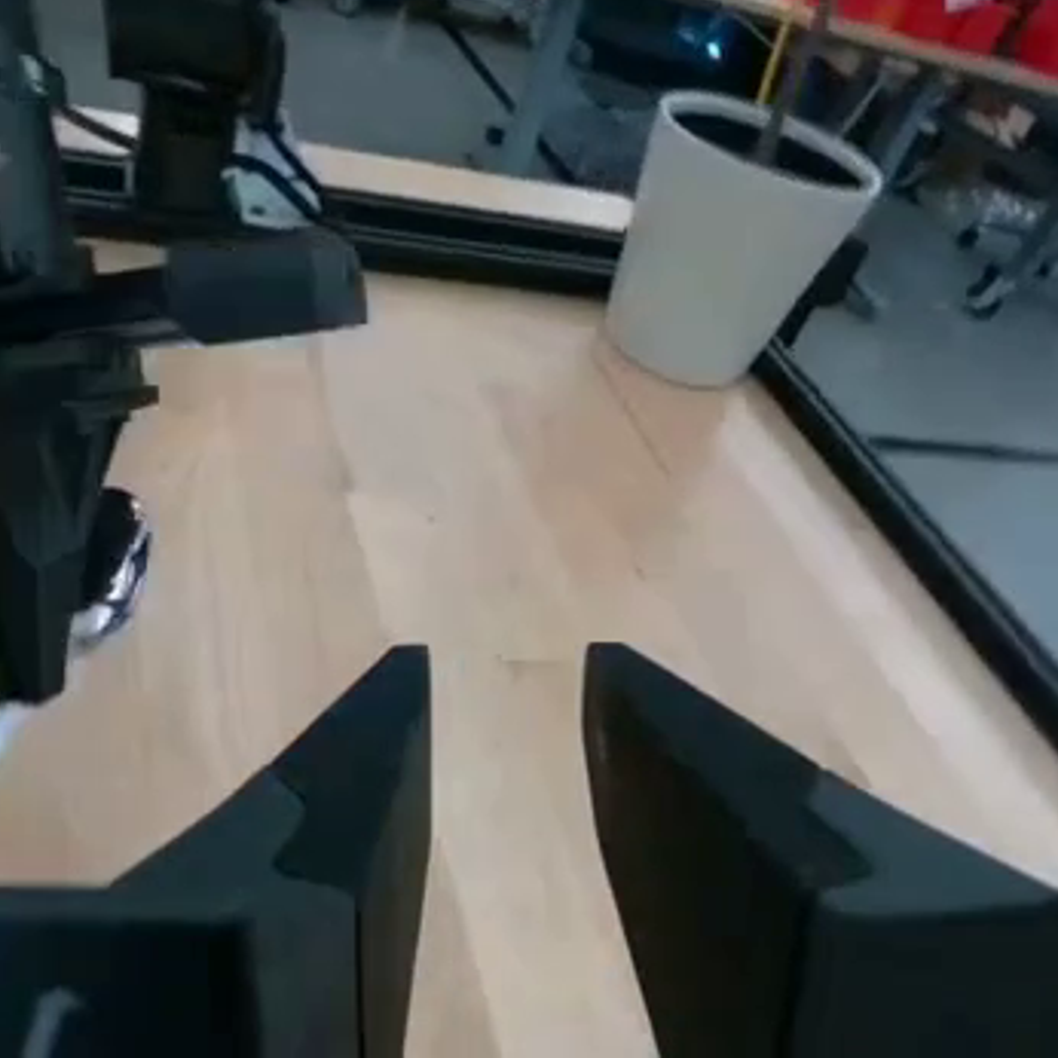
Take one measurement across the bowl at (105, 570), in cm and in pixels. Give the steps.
Real span: about 4.1 cm
Edges: (99, 642), (130, 496)
Span in the image = sqrt((130 - 99)^2 + (642 - 496)^2) = 149 px
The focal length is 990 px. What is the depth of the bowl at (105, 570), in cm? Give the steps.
Depth = focal length * real span / span in the image = 990 * 4.1 / 149 = 27.2 cm
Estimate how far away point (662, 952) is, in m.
0.08
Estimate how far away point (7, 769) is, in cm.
29.7
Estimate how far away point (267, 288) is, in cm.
18.5
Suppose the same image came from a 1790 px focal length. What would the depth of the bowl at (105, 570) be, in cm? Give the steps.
Depth = focal length * real span / span in the image = 1790 * 4.1 / 149 = 49.3 cm
